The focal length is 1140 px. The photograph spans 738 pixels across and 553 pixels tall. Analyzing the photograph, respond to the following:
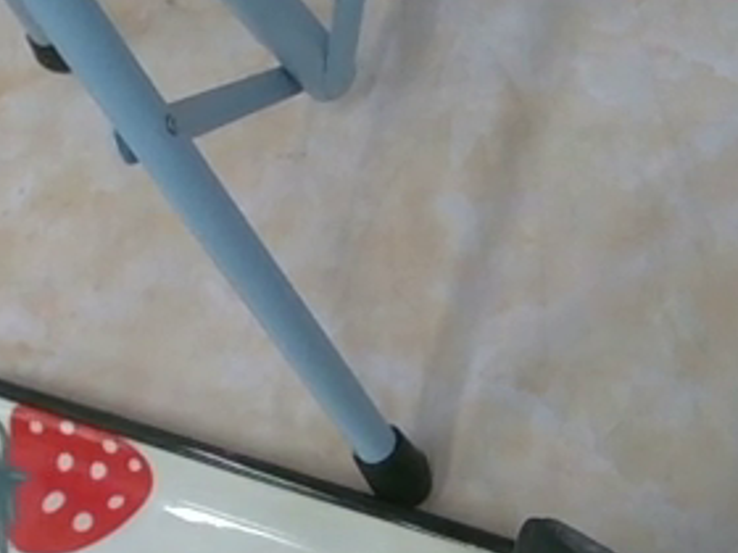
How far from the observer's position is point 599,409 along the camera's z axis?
1.165 feet

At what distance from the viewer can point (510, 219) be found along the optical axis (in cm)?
38.8

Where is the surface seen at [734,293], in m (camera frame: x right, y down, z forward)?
(0.106, 0.006, 0.352)

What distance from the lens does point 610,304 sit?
36.5 centimetres

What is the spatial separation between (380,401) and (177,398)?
0.264 feet

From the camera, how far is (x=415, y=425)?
376 millimetres

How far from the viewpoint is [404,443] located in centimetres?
35.0

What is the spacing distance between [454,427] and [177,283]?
0.127 metres

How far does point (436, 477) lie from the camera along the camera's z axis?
1.205 ft

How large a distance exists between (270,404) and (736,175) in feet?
0.547

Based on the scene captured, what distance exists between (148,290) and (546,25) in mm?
173

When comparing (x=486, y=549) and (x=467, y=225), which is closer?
(x=486, y=549)

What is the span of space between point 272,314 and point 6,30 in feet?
0.930

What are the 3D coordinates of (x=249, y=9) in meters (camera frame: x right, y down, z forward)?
(-0.038, -0.082, 0.358)

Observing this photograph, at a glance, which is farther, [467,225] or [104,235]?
[104,235]

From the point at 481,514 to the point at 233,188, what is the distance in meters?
0.159

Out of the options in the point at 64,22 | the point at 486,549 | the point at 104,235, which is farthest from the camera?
the point at 104,235

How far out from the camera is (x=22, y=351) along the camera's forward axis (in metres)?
0.451

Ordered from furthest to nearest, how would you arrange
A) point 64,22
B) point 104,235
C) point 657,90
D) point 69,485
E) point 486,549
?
point 104,235
point 69,485
point 657,90
point 486,549
point 64,22

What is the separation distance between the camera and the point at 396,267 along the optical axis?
1.308ft

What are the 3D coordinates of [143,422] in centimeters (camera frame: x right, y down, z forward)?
(-8.2, 5.3, 40.6)

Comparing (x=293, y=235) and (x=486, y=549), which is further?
(x=293, y=235)

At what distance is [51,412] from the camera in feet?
1.389
